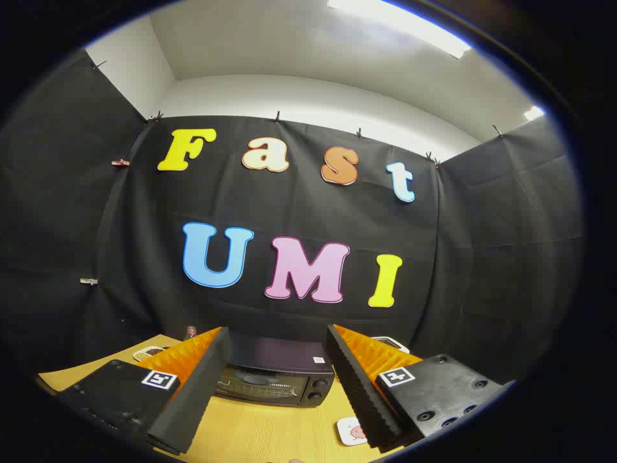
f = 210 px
distance from the lone toaster oven at <275, 377> to the spot at pixel <222, 291> is roughly 21 inches
The photo places the lone toaster oven at <275, 377> at a depth of 15 inches.
The spot at pixel <313, 366> sits 17 inches from the camera.
The distance of the spot at pixel <412, 301> from the spot at pixel <240, 108> is about 70 inches.
Seen from the camera, the spot at pixel <412, 301> lies at a depth of 39 inches.
Seen from the camera, of the spot at pixel <222, 291> and the spot at pixel <363, 251> the further one is the spot at pixel <363, 251>.
